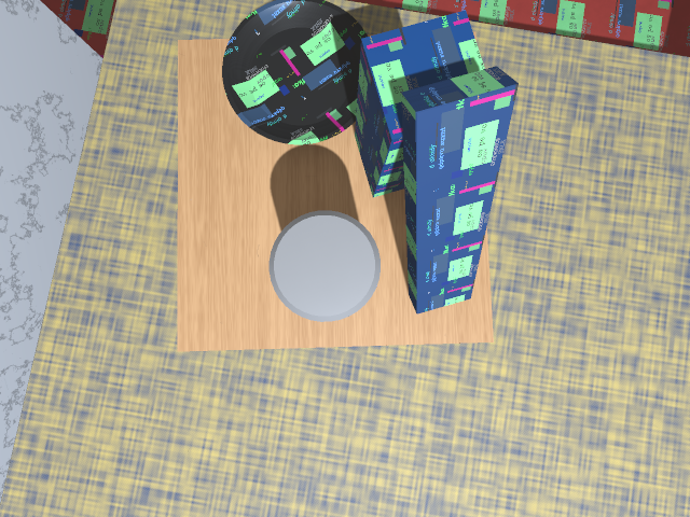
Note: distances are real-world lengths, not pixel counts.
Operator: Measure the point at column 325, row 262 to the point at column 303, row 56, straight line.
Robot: 23.8 centimeters.
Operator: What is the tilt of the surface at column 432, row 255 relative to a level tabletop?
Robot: 54°.
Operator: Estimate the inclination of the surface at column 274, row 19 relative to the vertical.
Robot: 62°.
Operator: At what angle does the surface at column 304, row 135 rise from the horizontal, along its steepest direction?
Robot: 28°.
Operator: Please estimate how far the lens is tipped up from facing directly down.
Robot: 4°.
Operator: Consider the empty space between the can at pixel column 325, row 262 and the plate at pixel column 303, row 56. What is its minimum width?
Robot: 8.4 centimeters.
